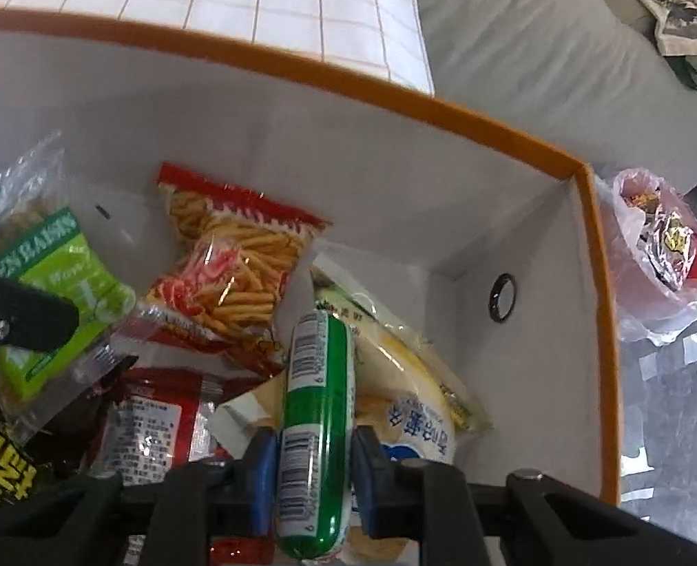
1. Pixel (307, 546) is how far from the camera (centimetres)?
about 11.3 centimetres
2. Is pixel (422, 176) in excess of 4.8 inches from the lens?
yes
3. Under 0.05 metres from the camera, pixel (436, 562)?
no
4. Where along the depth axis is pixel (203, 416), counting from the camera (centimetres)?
about 19.8 centimetres
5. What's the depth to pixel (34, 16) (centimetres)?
about 14.2 centimetres
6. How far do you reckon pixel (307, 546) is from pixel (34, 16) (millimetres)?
about 193 millimetres
